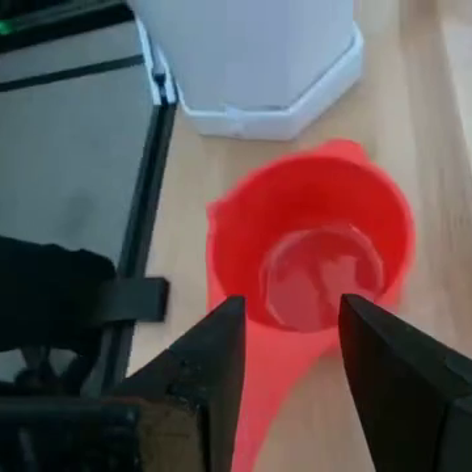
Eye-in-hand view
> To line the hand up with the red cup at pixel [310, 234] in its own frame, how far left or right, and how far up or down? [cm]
2.1 right and 2.1 down
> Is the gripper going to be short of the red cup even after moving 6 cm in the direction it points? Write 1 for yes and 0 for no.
1
